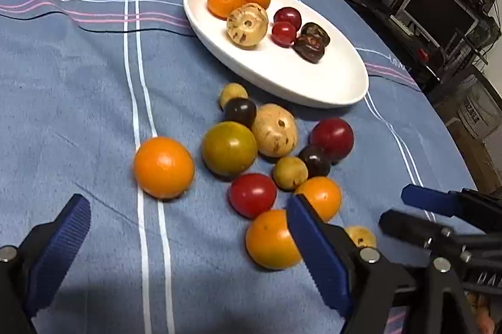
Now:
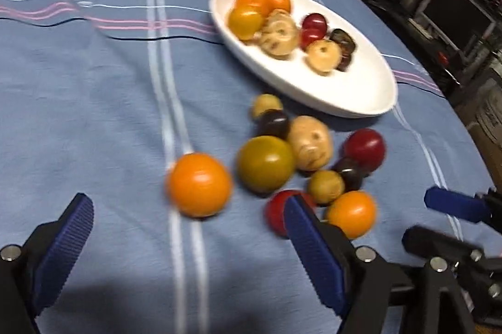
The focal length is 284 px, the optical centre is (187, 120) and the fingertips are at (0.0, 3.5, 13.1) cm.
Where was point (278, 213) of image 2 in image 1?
[242, 197]
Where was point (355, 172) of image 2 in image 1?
[321, 159]
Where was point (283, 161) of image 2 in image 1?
[246, 146]
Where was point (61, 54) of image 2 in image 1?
[39, 46]
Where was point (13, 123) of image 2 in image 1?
out of view
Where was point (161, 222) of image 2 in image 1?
[128, 203]
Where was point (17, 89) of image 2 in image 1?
out of view
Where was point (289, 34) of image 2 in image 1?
[254, 25]
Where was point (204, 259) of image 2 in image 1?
[168, 239]
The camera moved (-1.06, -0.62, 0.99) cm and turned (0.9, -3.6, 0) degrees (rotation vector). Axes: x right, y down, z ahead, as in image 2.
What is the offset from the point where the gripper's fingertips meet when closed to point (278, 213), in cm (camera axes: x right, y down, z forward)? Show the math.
Same point in image 1: (242, 197)
Lens distortion: too large to triangulate
Depth by eye ≈ 16.5 cm
Right of the camera ≈ 5.8 cm
Down from the camera ≈ 5.8 cm
Offset = (right, down, depth) - fingertips = (5.8, 5.8, 16.5) - (0.0, 3.5, 13.1) = (5.8, 2.3, 3.4) cm
Between the fingers? no
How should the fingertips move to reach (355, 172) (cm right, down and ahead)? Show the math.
Same point in image 1: (321, 159)
Lens distortion: too large to triangulate
Depth by eye ≈ 19.7 cm
Right of the camera ≈ 13.6 cm
Down from the camera ≈ 4.2 cm
Offset = (right, down, depth) - fingertips = (13.6, 4.2, 19.7) - (0.0, 3.5, 13.1) = (13.6, 0.7, 6.6) cm
Between the fingers? no
